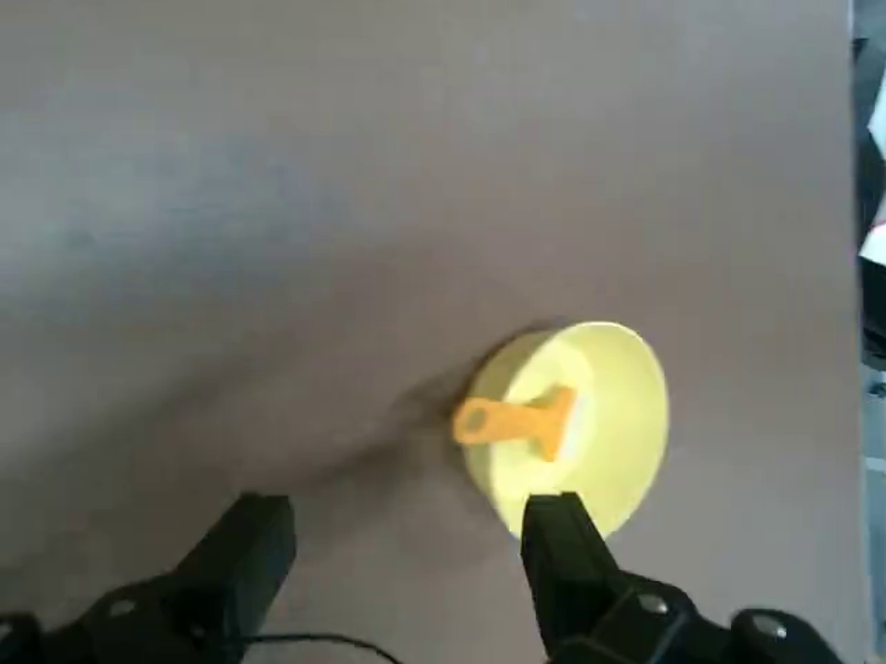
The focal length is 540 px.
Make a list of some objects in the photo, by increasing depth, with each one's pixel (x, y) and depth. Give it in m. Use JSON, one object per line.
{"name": "orange brush", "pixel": [510, 418], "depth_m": 0.242}
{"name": "yellow bowl", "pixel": [618, 441], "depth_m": 0.307}

